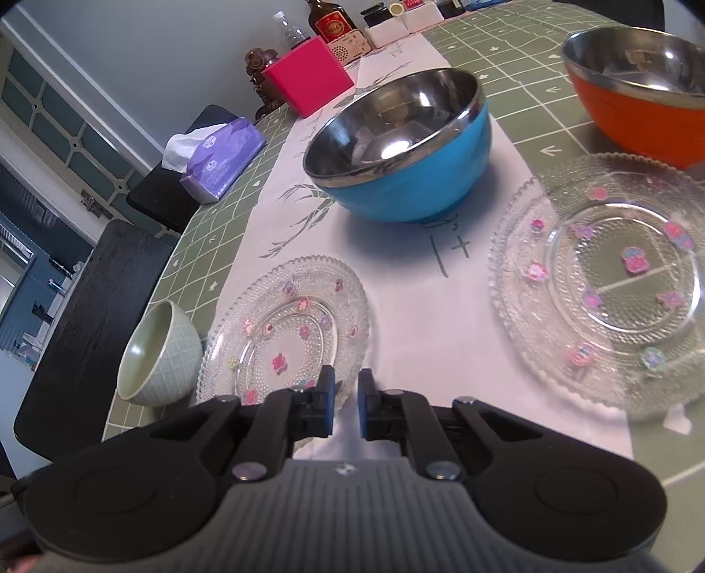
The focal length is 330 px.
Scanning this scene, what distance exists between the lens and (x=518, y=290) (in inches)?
5.89

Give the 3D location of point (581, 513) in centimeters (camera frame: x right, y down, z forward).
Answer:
(4.0, 3.7, 3.6)

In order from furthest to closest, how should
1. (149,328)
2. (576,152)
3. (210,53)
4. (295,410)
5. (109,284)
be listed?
(210,53), (109,284), (149,328), (576,152), (295,410)

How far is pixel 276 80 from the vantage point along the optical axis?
471mm

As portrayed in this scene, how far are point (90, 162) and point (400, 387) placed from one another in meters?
1.787

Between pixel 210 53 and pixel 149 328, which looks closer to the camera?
pixel 149 328

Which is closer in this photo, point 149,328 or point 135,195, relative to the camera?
point 149,328

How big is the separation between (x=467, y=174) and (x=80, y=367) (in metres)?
0.525

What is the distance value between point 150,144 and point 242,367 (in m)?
1.193

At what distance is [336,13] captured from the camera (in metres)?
0.587

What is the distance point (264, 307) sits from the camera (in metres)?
0.217

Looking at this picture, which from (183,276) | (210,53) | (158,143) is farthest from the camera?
(158,143)

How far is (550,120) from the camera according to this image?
0.200 m

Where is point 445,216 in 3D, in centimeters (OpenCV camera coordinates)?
(6.4, -5.3, 20.7)

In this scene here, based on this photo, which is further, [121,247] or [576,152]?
[121,247]

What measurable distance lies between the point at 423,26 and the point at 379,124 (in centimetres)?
63.2

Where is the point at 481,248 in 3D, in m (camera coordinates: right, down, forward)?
(0.077, -0.028, 0.177)

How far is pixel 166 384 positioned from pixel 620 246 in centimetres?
30.8

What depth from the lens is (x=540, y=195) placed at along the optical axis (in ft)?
0.558

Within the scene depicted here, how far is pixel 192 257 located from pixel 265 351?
296 millimetres

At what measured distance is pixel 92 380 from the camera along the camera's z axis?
0.361 meters

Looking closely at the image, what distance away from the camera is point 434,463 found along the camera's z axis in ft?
0.190

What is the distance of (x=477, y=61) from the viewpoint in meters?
0.323
